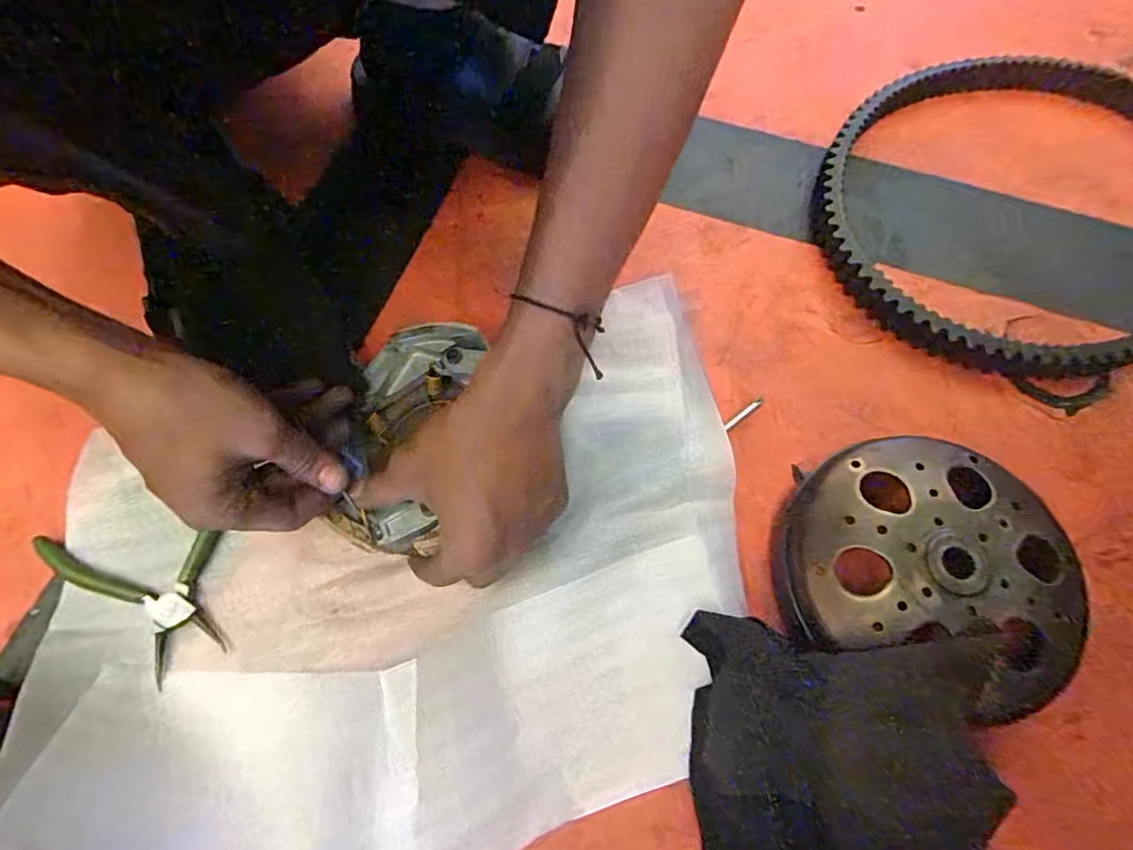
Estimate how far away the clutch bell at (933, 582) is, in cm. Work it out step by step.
Edge pixels: (771, 578), (1084, 578)
Real size ≈ 17.8 cm
Apparent size = 1084 − 771 = 313 px
Focal length ≈ 580 px
Depth = focal length × real size ÷ apparent size = 580 × 17.8 ÷ 313 = 33.0 cm
